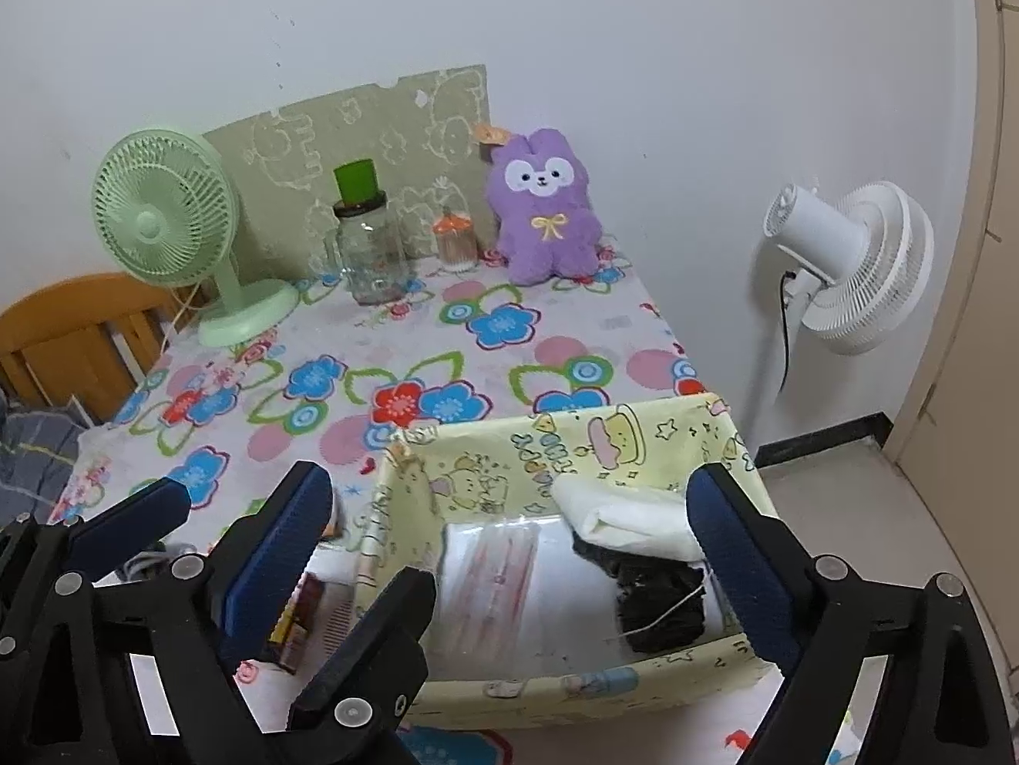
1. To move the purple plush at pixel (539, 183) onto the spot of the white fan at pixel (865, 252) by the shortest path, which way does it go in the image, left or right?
Right.
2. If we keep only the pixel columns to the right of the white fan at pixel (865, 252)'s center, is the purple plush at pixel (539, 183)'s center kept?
No.
